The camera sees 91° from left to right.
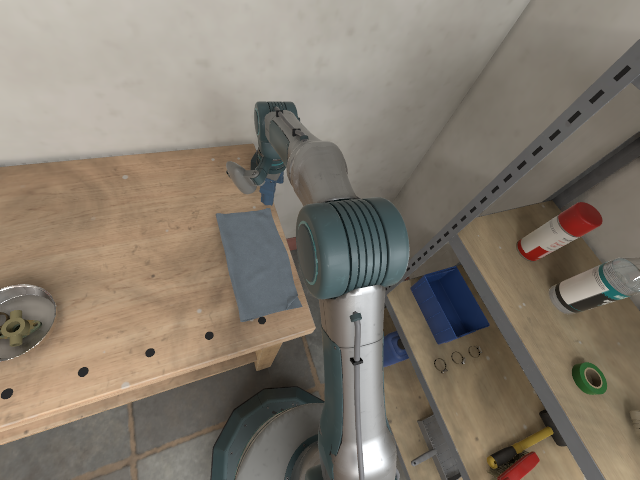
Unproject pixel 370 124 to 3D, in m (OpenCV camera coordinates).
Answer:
(0.184, -0.420, 1.141)

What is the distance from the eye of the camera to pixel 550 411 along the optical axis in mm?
658

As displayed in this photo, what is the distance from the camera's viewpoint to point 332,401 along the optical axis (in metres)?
0.39

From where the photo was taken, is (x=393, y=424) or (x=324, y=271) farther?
(x=393, y=424)

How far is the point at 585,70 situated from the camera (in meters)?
0.82

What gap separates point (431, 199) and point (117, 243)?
48.98 inches

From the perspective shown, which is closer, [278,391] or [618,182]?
[618,182]

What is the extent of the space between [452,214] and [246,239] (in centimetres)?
93.5

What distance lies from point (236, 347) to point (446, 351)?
0.79 metres

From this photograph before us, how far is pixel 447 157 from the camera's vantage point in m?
1.32

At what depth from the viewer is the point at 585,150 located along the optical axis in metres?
0.86

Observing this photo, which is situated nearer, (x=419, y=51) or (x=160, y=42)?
(x=160, y=42)

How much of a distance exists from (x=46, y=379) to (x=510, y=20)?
4.872ft

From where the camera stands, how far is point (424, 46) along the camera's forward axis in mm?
926

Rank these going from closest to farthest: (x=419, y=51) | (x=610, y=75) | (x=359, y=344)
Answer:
(x=359, y=344) → (x=610, y=75) → (x=419, y=51)

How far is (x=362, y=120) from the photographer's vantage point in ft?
3.64

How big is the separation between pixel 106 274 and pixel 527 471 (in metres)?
1.29

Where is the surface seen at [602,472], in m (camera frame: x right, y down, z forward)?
(0.529, 0.435, 0.587)

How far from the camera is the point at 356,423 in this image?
1.182 ft

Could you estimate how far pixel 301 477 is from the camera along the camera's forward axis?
0.54 m

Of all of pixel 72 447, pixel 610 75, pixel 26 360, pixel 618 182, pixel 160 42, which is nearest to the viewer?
pixel 610 75

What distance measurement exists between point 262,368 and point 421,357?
2.465ft

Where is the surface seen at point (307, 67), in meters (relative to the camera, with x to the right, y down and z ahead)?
(-0.034, -0.472, 0.857)
